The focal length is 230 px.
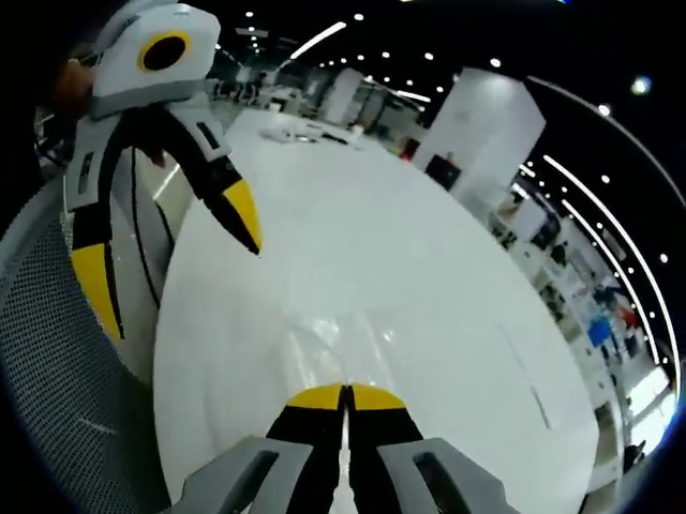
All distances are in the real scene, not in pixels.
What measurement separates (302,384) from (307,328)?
64 mm

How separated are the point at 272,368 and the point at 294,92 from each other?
5061 millimetres

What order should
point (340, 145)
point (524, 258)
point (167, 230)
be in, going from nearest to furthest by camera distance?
point (167, 230)
point (340, 145)
point (524, 258)

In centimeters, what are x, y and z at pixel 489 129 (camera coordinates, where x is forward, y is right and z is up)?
(182.7, 168.4, 167.6)

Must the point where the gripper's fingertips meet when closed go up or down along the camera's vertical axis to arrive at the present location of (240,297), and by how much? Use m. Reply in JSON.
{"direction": "up", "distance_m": 0.029}

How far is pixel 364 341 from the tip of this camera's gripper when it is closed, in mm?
129

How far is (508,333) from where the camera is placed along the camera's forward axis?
401 mm

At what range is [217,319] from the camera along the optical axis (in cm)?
19.6

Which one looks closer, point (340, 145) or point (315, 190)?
point (315, 190)

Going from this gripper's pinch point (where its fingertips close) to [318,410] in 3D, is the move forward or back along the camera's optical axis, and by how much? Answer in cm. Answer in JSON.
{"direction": "back", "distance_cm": 5.1}

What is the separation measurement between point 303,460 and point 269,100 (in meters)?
4.897

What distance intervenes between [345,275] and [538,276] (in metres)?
2.429

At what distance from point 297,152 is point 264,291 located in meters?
0.556

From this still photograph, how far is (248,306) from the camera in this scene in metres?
0.222

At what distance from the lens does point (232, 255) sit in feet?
0.849

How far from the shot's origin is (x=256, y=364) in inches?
7.27

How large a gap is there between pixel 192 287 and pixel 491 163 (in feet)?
9.983

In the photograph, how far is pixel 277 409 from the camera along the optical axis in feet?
0.537

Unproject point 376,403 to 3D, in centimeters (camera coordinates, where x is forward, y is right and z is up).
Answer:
(8.3, 1.4, -5.4)

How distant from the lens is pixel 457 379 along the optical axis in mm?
262

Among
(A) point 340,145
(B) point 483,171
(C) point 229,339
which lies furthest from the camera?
(B) point 483,171

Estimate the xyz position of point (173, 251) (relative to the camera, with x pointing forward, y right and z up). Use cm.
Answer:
(22.3, -21.3, 2.8)

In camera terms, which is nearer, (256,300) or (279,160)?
(256,300)

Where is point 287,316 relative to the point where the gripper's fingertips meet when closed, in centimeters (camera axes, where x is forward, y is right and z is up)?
(10.7, -7.2, 0.9)

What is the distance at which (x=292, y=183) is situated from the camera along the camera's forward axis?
455mm

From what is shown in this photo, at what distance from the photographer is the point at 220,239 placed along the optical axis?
26.7 cm

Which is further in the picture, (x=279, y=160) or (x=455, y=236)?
(x=455, y=236)
